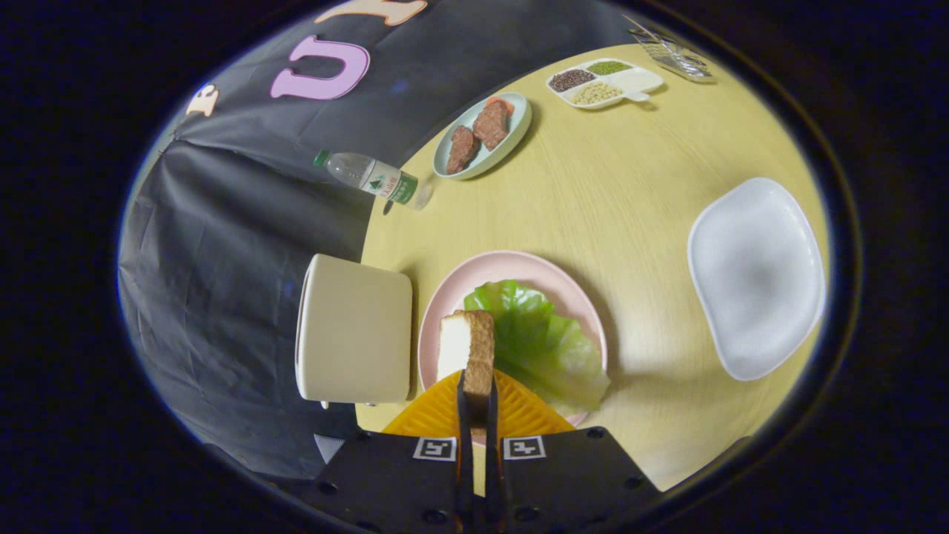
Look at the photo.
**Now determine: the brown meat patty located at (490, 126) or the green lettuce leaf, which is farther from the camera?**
The brown meat patty.

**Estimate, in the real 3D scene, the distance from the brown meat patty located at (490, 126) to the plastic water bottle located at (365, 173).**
Approximately 0.222 m.

